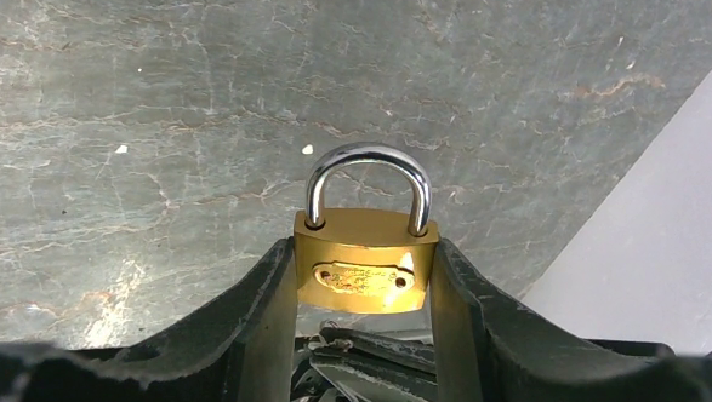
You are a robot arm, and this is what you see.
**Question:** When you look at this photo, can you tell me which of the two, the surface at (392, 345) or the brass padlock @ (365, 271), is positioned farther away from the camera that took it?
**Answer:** the surface at (392, 345)

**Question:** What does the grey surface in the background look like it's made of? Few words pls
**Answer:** Veined stone, or a stone-look finish

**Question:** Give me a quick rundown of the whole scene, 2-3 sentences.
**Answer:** A gripper with two dark fingers is holding a gold-coloured padlock with a silver shackle at the bottom centre of the view. Behind it is a grey, veined surface with a few small white specks. A plain pale area fills the lower right corner past a diagonal edge.

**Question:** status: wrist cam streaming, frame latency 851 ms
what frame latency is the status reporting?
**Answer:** 851 ms

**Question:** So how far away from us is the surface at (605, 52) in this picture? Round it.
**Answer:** 16 inches

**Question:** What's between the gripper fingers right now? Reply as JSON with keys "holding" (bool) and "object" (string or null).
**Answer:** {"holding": true, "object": "padlock"}

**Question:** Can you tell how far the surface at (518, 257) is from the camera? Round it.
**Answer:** 23 inches

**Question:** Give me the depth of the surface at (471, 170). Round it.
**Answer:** 16 inches

